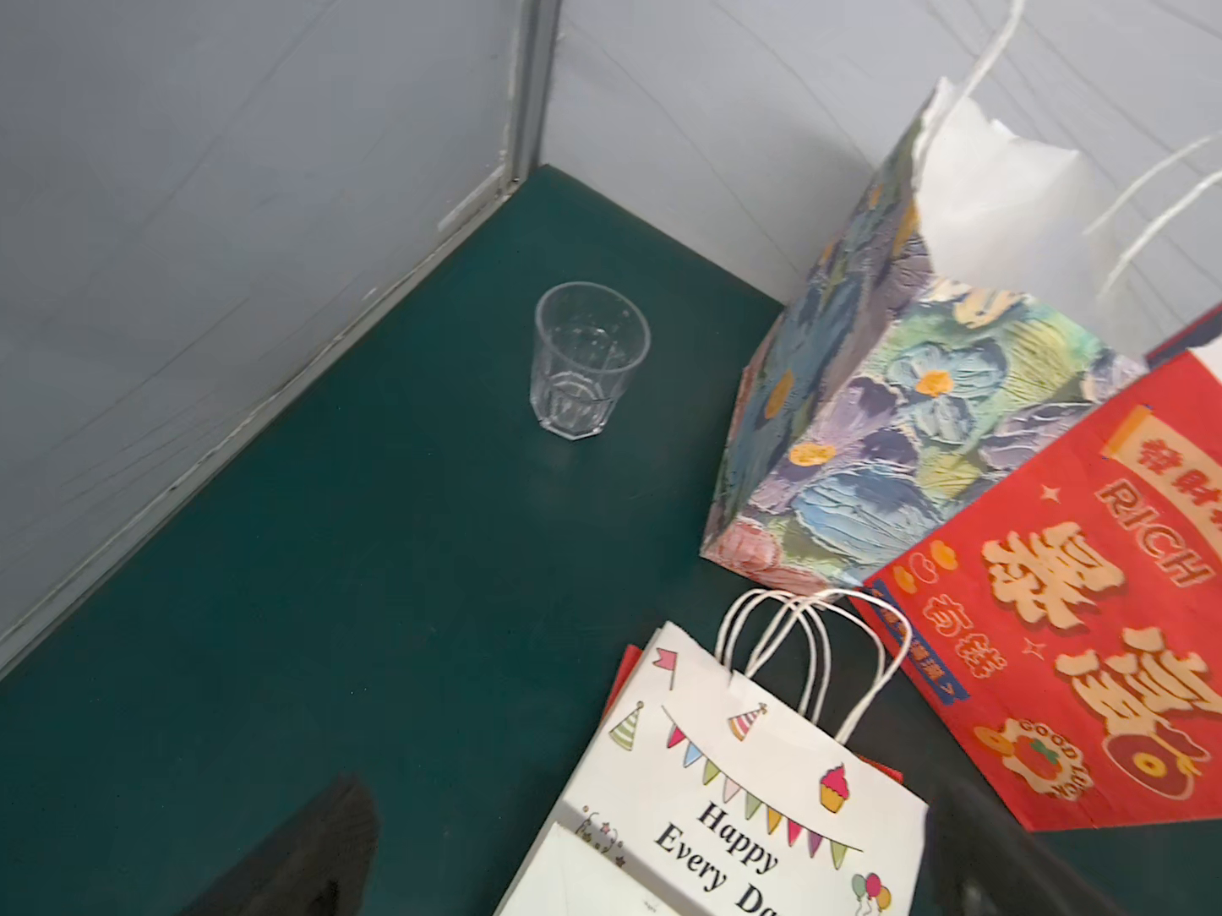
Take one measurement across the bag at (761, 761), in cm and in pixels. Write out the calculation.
Real span ≈ 20.5 cm
Edge pixels: (634, 667), (916, 876)
Span in pixels = √((916 − 634)² + (876 − 667)²) = 351 px
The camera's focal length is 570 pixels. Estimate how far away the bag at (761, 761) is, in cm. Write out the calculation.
Depth = focal length × real span / span in pixels = 570 × 20.5 / 351 = 33.3 cm
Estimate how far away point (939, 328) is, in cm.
25.3
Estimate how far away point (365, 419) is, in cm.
41.8
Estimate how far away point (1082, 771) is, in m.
0.366
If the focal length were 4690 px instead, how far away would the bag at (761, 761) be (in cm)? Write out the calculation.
Depth = focal length × real span / span in pixels = 4690 × 20.5 / 351 = 273.9 cm
